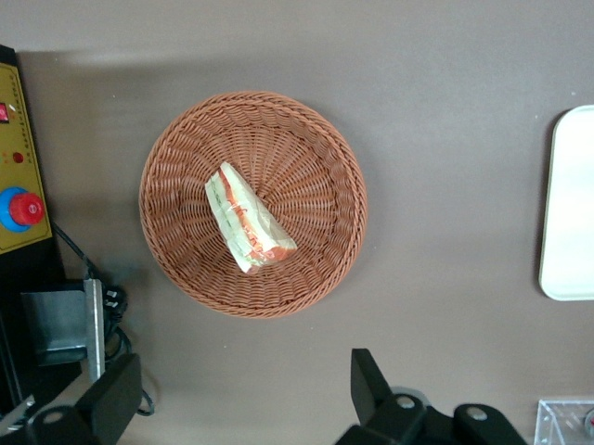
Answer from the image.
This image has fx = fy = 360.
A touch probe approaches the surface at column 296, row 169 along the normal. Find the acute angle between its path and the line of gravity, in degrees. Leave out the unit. 8
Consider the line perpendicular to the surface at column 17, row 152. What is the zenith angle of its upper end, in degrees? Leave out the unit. 89
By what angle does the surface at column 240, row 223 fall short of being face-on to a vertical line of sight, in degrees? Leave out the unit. 38
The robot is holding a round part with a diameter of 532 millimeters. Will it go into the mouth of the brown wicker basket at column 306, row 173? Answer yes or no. No
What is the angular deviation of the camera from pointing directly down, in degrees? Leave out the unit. 13
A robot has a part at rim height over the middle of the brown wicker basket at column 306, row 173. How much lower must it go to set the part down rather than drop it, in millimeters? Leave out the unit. 42
